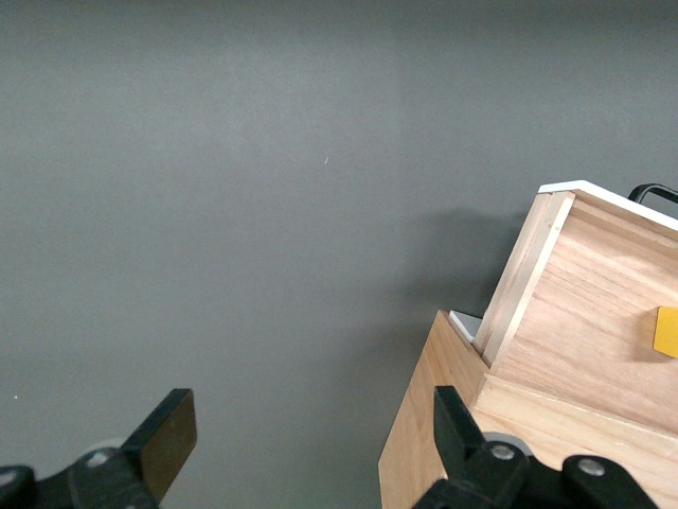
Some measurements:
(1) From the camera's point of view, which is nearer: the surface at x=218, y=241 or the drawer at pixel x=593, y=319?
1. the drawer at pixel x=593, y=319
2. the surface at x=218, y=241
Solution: 1
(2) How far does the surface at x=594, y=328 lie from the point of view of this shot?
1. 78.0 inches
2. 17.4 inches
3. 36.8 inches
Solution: 2
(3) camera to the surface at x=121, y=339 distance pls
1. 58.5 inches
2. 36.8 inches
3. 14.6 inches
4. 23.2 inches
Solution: 4
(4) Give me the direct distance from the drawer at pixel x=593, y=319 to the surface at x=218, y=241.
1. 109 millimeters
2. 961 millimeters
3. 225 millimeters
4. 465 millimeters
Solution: 4
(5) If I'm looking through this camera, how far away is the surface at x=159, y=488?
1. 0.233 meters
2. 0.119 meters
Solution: 2
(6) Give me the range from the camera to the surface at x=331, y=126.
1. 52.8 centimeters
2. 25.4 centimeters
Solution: 1
